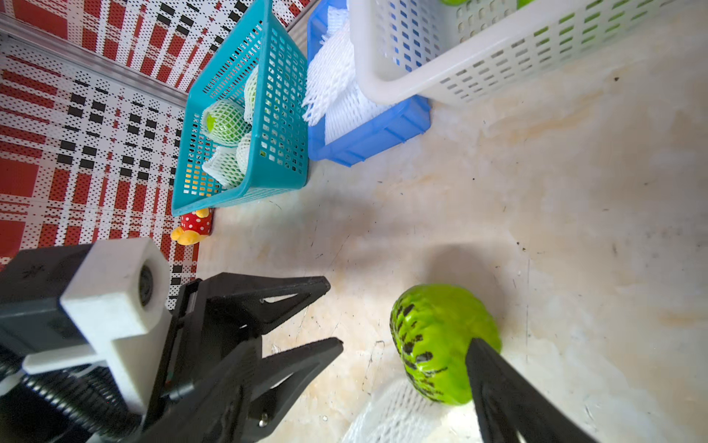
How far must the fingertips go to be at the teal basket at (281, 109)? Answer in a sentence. The teal basket at (281, 109) sits 32 centimeters from the gripper's fingertips.
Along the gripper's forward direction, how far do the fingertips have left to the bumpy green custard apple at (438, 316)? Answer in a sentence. To be level with the bumpy green custard apple at (438, 316), the gripper must still advance 5 centimeters.
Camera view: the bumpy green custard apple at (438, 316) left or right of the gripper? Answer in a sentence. From the hand's current position, the bumpy green custard apple at (438, 316) is to the right.
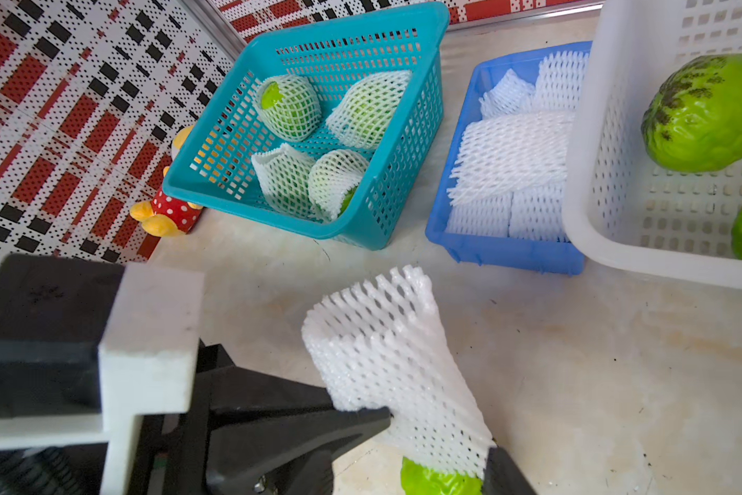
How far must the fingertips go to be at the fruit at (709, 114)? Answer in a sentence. The fruit at (709, 114) sits 29 centimeters from the gripper's fingertips.
